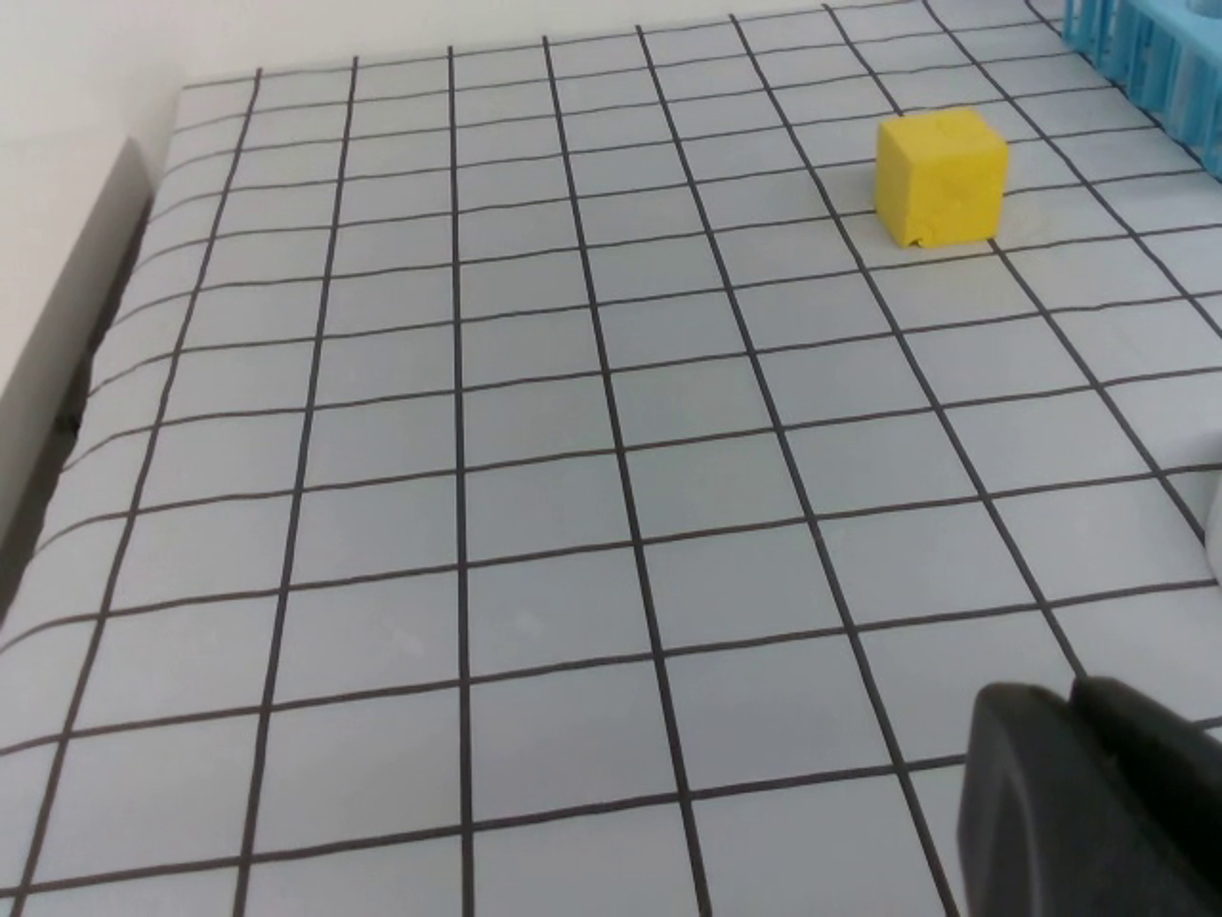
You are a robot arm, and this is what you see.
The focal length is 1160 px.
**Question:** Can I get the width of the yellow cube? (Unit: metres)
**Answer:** 0.048

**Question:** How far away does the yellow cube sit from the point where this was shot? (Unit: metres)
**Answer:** 0.433

